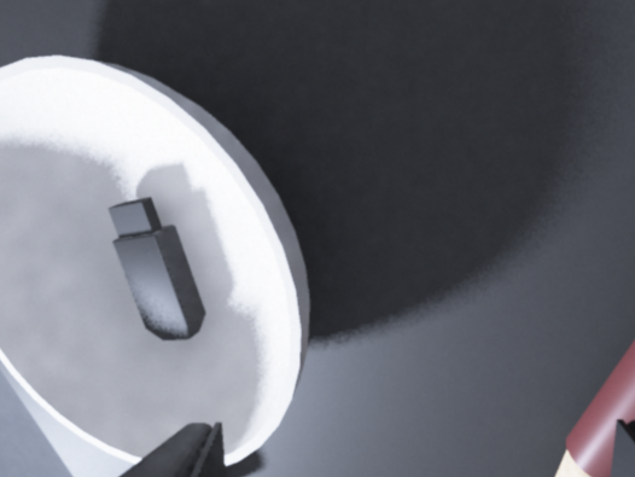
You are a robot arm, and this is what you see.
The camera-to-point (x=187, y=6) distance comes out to 0.179 m.
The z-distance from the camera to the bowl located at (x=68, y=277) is 0.227 m.
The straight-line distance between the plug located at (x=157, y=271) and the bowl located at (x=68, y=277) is 0.047 m.
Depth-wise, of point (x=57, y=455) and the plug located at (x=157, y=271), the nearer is the plug located at (x=157, y=271).
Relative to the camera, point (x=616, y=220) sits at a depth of 0.145 m.
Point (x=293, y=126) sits 0.177 m from the camera.
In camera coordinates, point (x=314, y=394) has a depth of 0.210 m.
